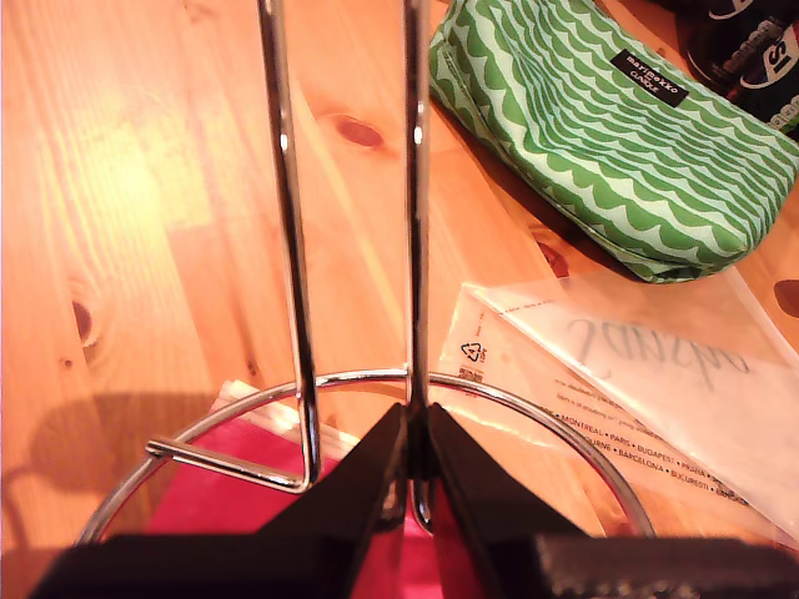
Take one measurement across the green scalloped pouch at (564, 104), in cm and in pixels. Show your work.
Physical size ≈ 21.1 cm
Endpoints: (443, 21), (761, 240)
Size in the image = √((761 − 443)² + (240 − 21)²) = 386 px
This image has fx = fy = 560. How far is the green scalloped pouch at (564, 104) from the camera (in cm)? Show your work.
Depth = focal length × physical size / size in the image = 560 × 21.1 / 386 = 30.6 cm
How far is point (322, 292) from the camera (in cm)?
27.3
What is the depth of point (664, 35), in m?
0.439
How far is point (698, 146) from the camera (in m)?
0.329
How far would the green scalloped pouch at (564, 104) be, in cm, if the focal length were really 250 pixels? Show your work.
Depth = focal length × physical size / size in the image = 250 × 21.1 / 386 = 13.7 cm
